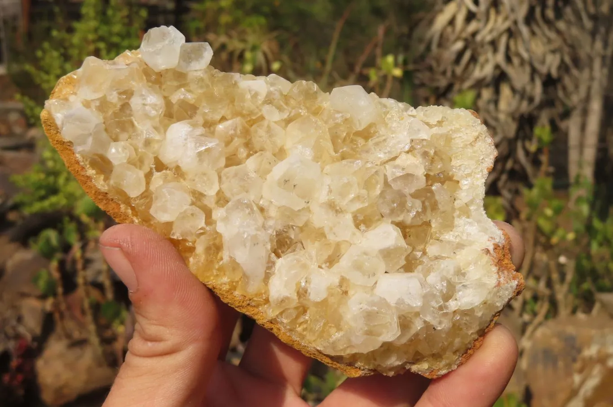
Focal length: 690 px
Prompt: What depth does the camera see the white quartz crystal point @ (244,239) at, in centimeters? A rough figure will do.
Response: 19 cm

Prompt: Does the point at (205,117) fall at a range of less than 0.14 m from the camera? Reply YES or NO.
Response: NO

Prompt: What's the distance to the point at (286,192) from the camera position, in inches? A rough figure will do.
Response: 8 in

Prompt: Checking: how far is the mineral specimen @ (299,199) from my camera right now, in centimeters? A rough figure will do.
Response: 19 cm

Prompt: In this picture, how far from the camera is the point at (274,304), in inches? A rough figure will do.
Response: 8 in

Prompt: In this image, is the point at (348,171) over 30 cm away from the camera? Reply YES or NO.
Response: NO

